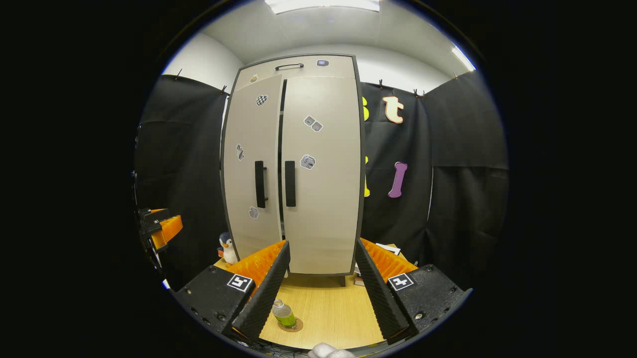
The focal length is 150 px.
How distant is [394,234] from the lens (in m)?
1.063

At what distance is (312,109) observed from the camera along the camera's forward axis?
1.339 ft

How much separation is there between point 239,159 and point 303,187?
0.869 ft

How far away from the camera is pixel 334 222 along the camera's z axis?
48.4 cm

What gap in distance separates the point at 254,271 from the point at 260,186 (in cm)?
39.7

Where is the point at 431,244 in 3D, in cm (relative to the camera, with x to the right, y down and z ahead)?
(96.7, 52.0, 90.8)

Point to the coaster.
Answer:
(298, 325)

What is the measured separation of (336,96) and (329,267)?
70.8 cm

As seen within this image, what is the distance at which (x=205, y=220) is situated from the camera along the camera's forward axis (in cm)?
91.2

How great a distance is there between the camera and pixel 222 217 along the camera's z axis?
39.85 inches

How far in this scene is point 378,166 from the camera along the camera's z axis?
38.58 inches

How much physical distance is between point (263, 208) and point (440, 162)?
49.35 inches

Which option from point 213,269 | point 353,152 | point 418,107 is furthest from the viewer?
point 418,107

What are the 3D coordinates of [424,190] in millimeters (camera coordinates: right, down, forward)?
(848, -3, 984)

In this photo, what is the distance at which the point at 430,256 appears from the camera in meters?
0.880

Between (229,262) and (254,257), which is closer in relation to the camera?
(254,257)

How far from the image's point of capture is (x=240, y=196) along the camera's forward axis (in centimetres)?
49.4

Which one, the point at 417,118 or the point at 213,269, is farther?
the point at 417,118
